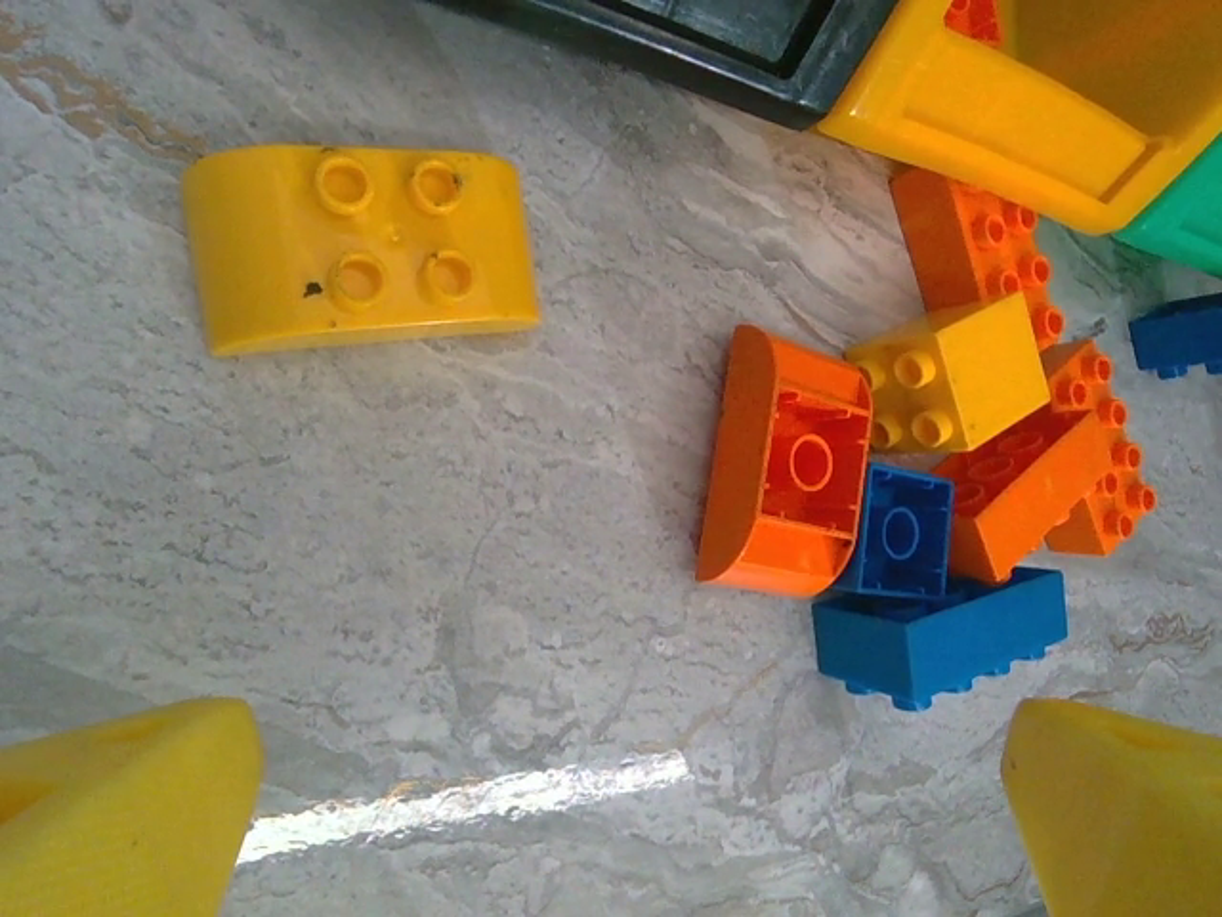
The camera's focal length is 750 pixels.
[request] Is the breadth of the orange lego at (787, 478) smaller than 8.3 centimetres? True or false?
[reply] true
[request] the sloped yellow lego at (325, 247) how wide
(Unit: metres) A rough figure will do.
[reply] 0.03 metres
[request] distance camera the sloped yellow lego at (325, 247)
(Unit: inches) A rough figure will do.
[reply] 5 inches
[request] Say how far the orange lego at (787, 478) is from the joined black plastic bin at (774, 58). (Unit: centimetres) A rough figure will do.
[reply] 9 centimetres
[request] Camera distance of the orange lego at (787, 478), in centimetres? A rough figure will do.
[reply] 17 centimetres
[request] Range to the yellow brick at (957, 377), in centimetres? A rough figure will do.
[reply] 19 centimetres
